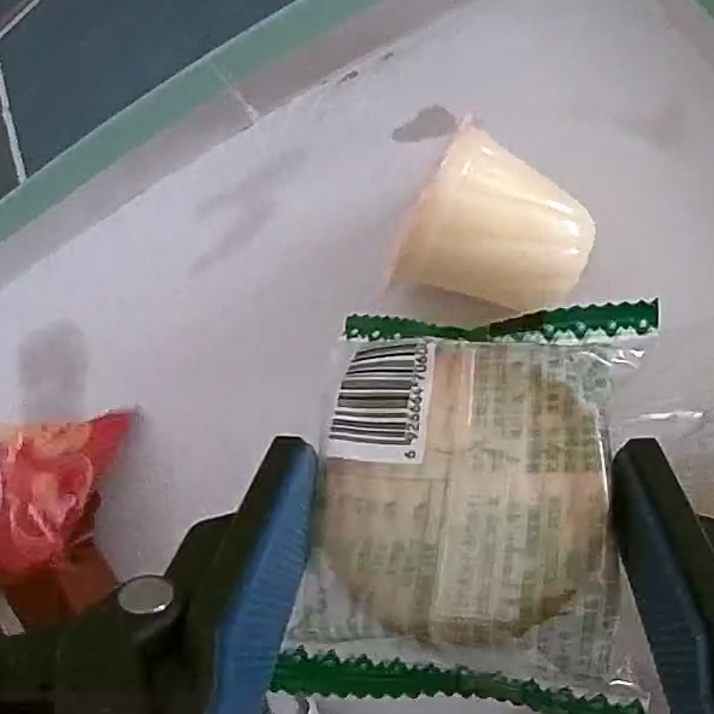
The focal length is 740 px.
Which edge of the photo, right or left, is the jelly cup farther from?
left
For someone looking through this camera's viewfinder, is the round cake on their right or left?
right
If the round cake is ranked as less distant from the camera than the jelly cup, is that ranking correct or wrong?
correct
